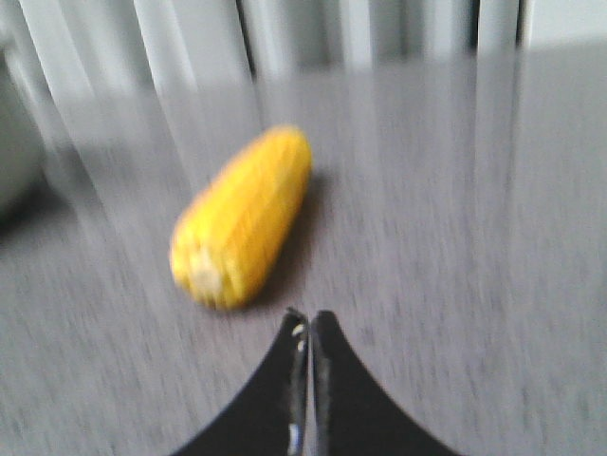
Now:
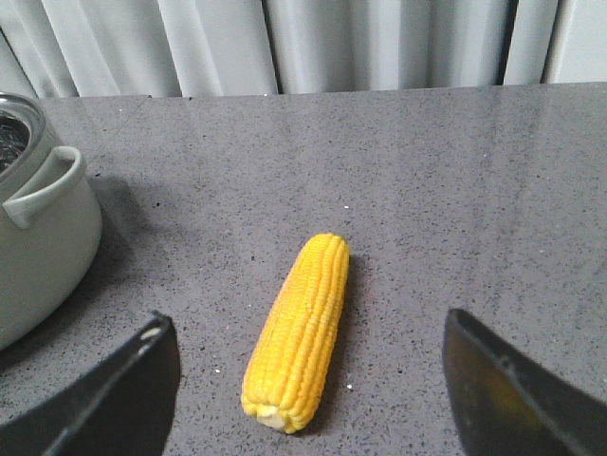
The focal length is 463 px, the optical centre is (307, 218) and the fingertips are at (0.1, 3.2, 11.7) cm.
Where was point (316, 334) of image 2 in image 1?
[267, 197]
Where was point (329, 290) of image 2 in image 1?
[285, 164]
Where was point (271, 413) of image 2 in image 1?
[205, 269]
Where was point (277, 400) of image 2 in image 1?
[211, 242]
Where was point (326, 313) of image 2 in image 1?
[280, 183]
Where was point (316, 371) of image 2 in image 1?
[265, 230]
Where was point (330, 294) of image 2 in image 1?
[286, 168]
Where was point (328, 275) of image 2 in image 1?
[286, 157]
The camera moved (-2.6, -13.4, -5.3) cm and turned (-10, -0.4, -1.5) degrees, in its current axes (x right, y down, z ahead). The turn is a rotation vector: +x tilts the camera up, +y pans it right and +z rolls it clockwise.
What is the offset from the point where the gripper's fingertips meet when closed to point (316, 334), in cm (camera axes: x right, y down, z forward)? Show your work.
Match in image 1: (267, 197)
Lens distortion: small
Without the rotation = (267, 197) rotated by (10, 0.4, 1.5) degrees = (271, 114)
Parallax in y = 114 - 334 = -220 px
Pixels from centre = 114 - 218 = -104 px
Depth = (focal length × move down - pixels from centre × move ahead) / parallax = (463 × (-13.4) - (-104) × (-5.3)) / (-220) = (-6204.2 - 551.2) / (-220) = -6755.4 / (-220) = 30.7 cm
Right of the camera = (x - centre x) × depth / focal length = (316 - 307) × 30.7 / 463 = 0.6 cm
Down from the camera = (y - centre y) × depth / focal length = (334 - 218) × 30.7 / 463 = 7.7 cm
From the fingertips = (right, down, depth) - fingertips = (0.6, 7.7, 30.7) - (0.1, 3.2, 11.7) = (0.5, 4.5, 19.0) cm
Would the fingertips close on that exact spot? no
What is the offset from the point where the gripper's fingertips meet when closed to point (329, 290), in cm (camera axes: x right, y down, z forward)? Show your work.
Match in image 1: (285, 164)
Lens distortion: small
Without the rotation = (285, 164) rotated by (10, 0.4, 1.5) degrees = (290, 79)
Parallax in y = 79 - 290 = -211 px
Pixels from centre = 79 - 218 = -139 px
Depth = (focal length × move down - pixels from centre × move ahead) / parallax = (463 × (-13.4) - (-139) × (-5.3)) / (-211) = (-6204.2 - 736.7) / (-211) = -6940.9 / (-211) = 32.9 cm
Right of the camera = (x - centre x) × depth / focal length = (329 - 307) × 32.9 / 463 = 1.6 cm
Down from the camera = (y - centre y) × depth / focal length = (290 - 218) × 32.9 / 463 = 5.1 cm
From the fingertips = (right, down, depth) - fingertips = (1.6, 5.1, 32.9) - (0.1, 3.2, 11.7) = (1.5, 1.9, 21.2) cm
Would the fingertips close on that exact spot? no
